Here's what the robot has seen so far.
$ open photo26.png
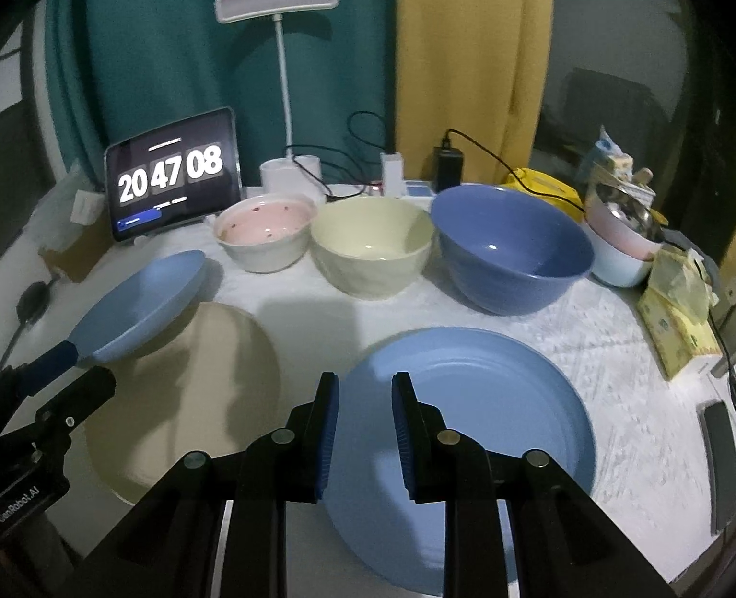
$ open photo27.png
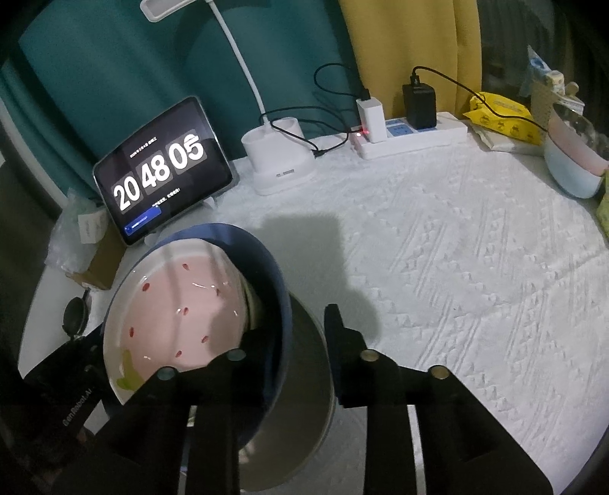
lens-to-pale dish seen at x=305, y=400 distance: 0.14 meters.
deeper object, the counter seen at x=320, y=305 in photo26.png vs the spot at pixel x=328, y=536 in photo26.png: The counter seen at x=320, y=305 in photo26.png.
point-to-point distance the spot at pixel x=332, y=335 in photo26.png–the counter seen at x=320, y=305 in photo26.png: 0.04 meters.
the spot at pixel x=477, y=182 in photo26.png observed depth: 0.45 meters.
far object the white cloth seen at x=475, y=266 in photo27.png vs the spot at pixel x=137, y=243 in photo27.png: The spot at pixel x=137, y=243 in photo27.png.
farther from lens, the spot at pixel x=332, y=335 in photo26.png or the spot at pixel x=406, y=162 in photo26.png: The spot at pixel x=406, y=162 in photo26.png.
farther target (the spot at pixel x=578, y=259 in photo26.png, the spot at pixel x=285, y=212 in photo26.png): The spot at pixel x=285, y=212 in photo26.png.
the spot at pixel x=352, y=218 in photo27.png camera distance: 0.26 meters.
